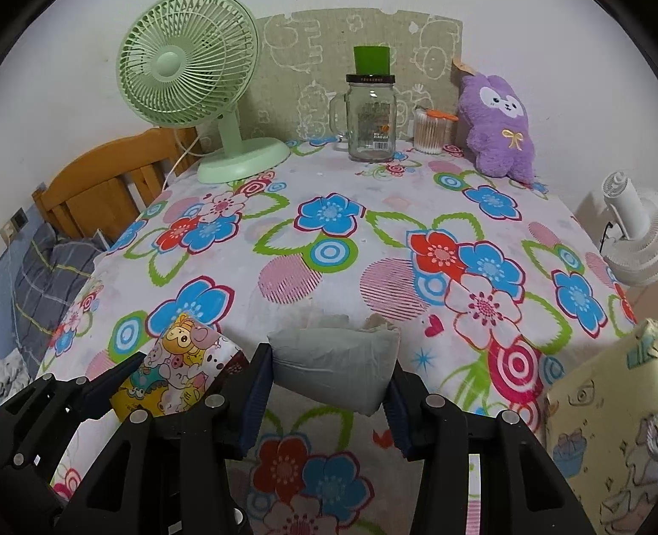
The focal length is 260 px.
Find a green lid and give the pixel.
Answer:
[372, 61]

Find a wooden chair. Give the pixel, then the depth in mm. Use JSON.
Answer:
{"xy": [114, 180], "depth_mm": 538}

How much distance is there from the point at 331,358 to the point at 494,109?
0.46 m

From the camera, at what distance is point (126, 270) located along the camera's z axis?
247 millimetres

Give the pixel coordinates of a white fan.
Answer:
(632, 231)

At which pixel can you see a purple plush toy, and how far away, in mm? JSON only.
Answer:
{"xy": [498, 125], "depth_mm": 312}

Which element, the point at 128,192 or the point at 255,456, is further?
the point at 128,192

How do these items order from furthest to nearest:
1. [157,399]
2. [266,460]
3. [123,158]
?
[123,158] → [266,460] → [157,399]

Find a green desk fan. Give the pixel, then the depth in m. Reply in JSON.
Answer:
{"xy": [199, 91], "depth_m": 0.247}

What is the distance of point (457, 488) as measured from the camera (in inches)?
1.47

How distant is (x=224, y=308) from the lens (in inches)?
7.79

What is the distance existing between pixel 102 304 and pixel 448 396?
13.40 inches

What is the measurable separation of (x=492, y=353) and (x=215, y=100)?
0.41 m

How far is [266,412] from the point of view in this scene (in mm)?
138

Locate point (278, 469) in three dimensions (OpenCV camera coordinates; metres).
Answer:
(-0.028, 0.112, 0.112)

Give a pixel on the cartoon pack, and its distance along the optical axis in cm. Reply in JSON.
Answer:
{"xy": [177, 368], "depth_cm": 10.5}

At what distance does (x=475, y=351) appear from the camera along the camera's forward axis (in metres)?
0.15

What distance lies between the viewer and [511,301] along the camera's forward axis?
180 mm

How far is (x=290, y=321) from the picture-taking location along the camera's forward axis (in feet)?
0.61

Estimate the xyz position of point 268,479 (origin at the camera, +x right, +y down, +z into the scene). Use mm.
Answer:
(-34, 117, 107)

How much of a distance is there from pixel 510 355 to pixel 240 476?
19.6 cm

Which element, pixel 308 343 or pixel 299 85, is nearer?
pixel 308 343

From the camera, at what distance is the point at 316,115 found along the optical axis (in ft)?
1.53
